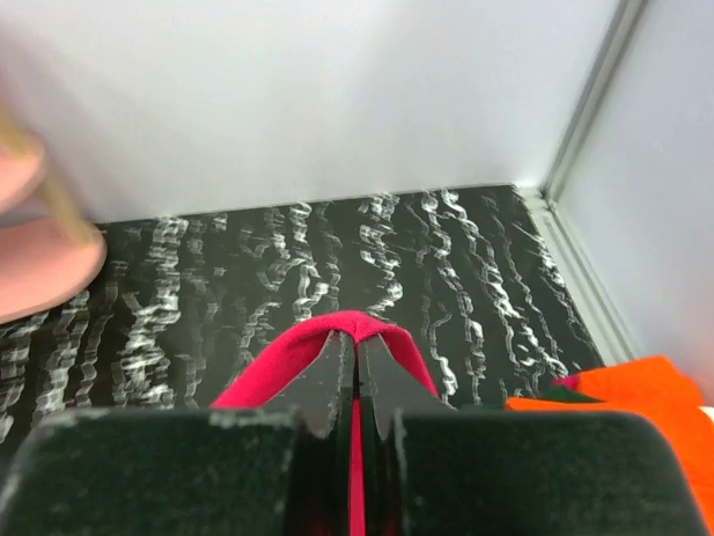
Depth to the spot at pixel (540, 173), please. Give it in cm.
79.2
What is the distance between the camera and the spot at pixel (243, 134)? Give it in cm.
65.8
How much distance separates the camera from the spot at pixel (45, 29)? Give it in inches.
20.3
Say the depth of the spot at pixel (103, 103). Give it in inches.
23.4
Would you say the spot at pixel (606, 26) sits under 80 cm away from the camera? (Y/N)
Y
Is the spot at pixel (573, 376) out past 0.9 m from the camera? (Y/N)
N
